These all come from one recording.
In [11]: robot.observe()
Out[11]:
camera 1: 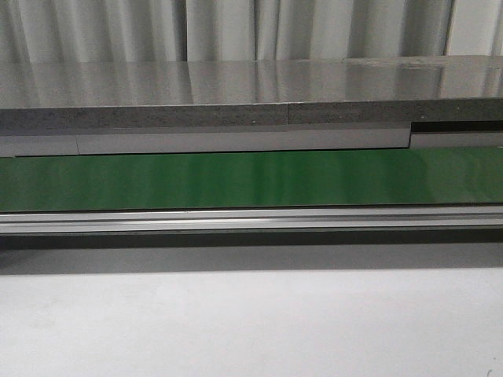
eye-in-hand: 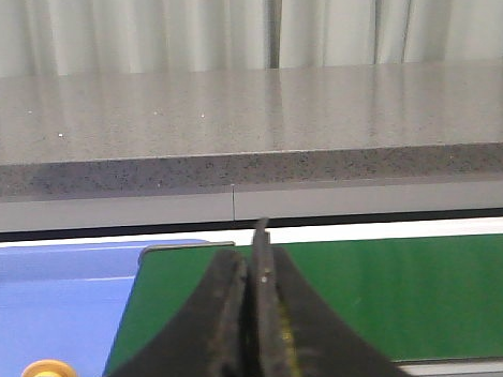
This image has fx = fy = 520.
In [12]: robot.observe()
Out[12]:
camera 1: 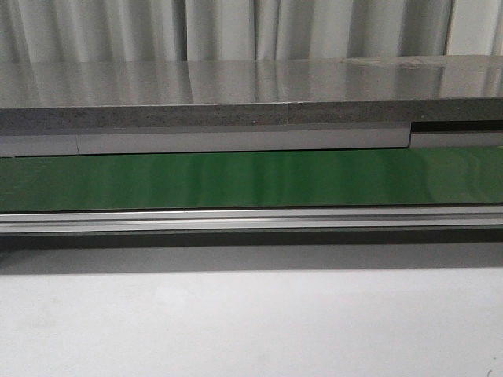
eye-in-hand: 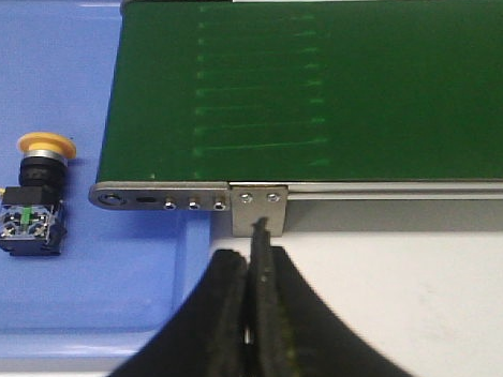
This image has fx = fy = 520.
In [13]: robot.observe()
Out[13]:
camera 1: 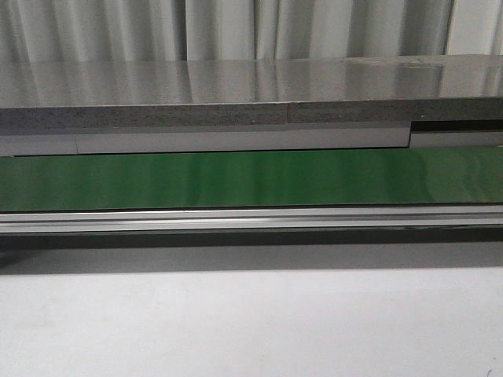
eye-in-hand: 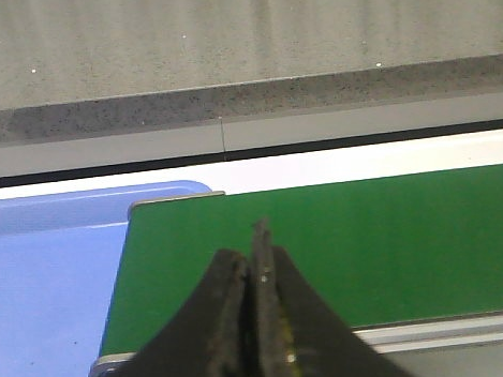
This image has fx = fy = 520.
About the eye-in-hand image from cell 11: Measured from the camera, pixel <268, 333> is 8 cm away.
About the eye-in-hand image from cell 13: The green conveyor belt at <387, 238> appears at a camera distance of 37 cm.
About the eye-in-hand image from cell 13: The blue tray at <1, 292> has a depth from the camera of 46 cm.
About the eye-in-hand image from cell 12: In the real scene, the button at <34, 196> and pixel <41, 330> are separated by 8 cm, point to point.
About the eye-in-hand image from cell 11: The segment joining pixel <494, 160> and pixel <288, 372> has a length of 61 cm.
